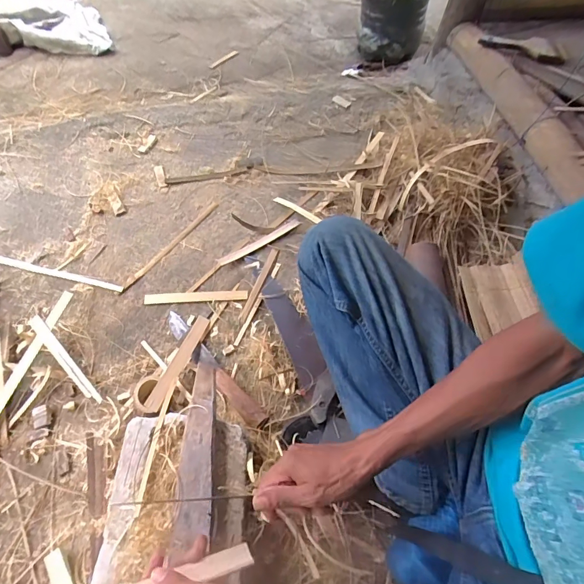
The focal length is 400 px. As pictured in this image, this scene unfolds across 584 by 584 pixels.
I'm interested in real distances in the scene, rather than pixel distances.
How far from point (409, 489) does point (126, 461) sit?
415 millimetres

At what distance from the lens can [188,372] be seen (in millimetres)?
770

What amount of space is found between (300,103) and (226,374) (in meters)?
0.925

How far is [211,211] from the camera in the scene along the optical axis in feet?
3.306

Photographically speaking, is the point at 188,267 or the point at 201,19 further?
the point at 201,19

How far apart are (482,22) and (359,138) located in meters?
0.453

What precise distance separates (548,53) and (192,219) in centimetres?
101.9

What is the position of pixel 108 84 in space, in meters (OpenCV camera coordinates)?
(-0.660, -0.748, 1.361)

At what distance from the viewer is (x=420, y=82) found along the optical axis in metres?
1.281

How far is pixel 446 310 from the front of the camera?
543mm

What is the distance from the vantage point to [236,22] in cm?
160.8

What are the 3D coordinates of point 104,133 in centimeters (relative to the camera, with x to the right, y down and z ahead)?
(-56.4, -47.6, 113.8)

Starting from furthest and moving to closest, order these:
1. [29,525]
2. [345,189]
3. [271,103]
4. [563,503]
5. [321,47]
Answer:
[321,47] → [271,103] → [345,189] → [29,525] → [563,503]

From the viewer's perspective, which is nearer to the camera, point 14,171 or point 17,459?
point 17,459

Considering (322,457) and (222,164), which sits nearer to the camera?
(322,457)

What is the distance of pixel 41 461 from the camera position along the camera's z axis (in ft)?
2.188

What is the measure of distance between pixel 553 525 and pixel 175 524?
445mm

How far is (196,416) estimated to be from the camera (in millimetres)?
616

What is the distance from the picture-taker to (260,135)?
3.833ft

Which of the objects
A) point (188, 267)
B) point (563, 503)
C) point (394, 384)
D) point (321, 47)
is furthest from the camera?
point (321, 47)

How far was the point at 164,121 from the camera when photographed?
3.886 ft

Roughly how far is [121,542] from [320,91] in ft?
4.337

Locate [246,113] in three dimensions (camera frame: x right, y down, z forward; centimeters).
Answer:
(-14.2, -54.9, 120.7)
